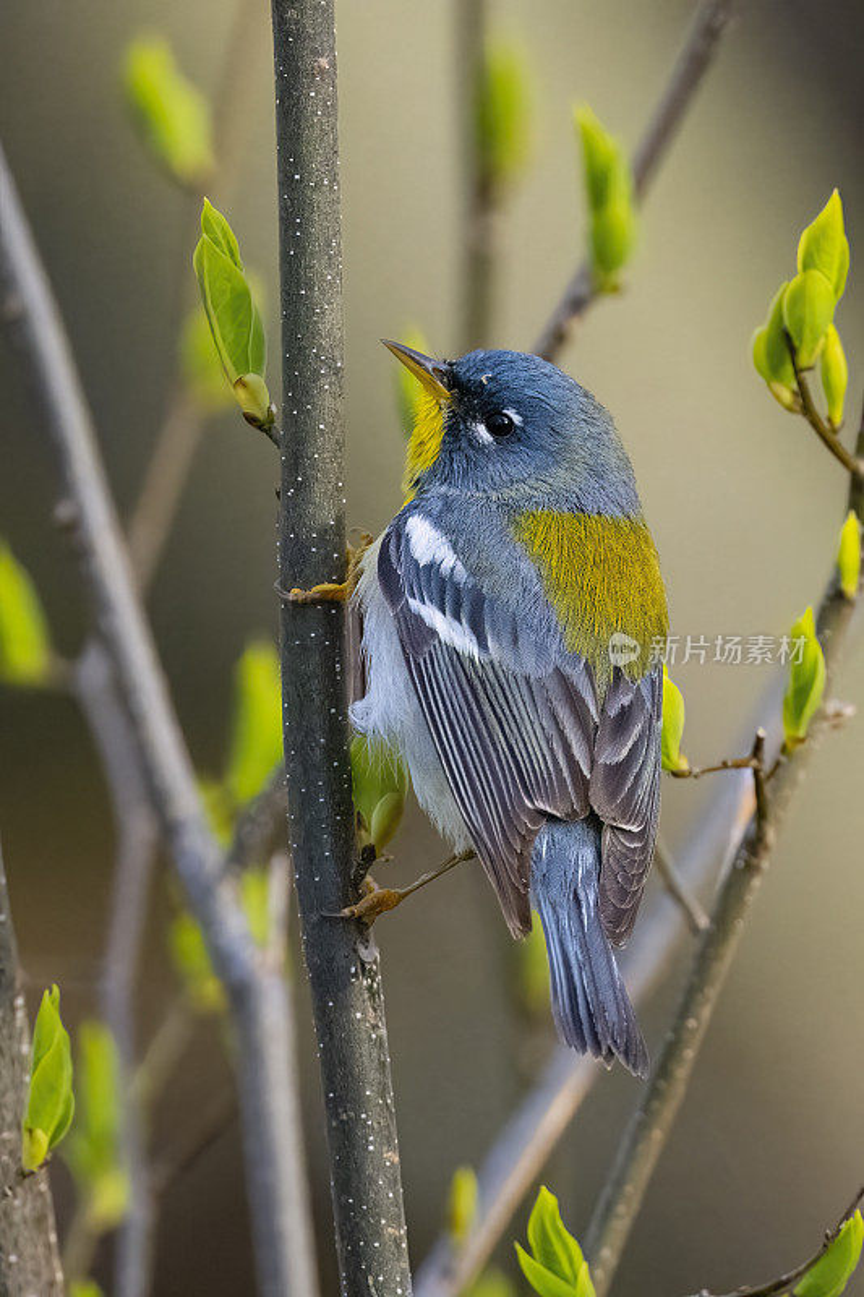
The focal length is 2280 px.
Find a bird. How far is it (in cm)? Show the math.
Pixel: (527, 665)
Edge pixels: (475, 354), (592, 1054)
Size in the image = sqrt((592 - 475)^2 + (1054 - 354)^2) = 710 px
Physical size: about 9.5 cm
Distance from the camera = focal length * physical size / size in the image = 2280 * 9.5 / 710 = 30.5 cm
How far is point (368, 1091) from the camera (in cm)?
24.0
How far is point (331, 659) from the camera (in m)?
0.247
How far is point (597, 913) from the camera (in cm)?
28.8
